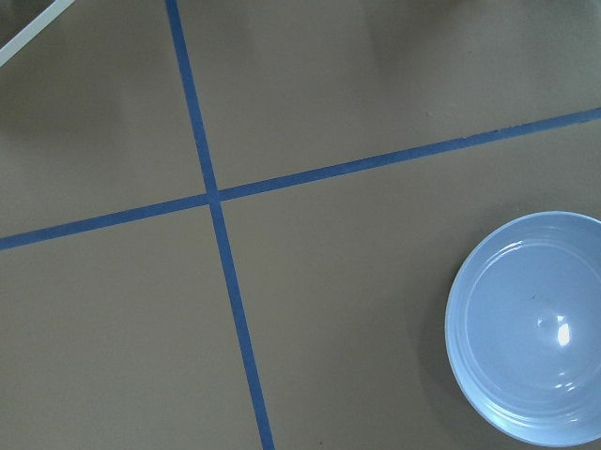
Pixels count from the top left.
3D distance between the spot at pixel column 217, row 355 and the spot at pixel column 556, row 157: 0.359m
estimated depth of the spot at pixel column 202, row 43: 0.388m
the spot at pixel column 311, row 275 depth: 0.386m
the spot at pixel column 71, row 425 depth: 0.367m
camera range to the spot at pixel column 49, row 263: 0.371m
